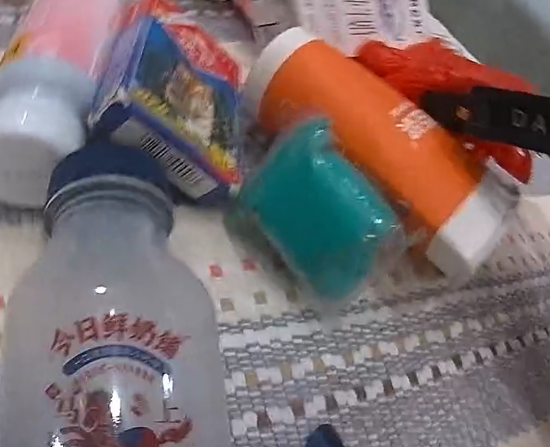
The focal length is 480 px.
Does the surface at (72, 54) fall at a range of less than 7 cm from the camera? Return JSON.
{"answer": false}
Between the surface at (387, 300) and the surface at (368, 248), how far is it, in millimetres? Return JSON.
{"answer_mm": 38}
